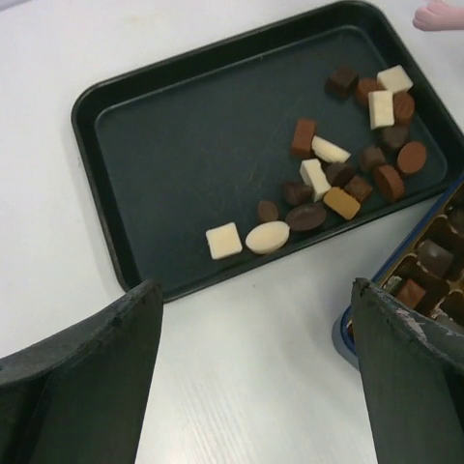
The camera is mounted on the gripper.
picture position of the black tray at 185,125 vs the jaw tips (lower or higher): Higher
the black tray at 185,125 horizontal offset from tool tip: 76 millimetres left
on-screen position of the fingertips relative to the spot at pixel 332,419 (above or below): Above
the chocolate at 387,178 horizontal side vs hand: Right
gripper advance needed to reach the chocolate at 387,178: 197 millimetres
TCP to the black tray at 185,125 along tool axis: 280 millimetres
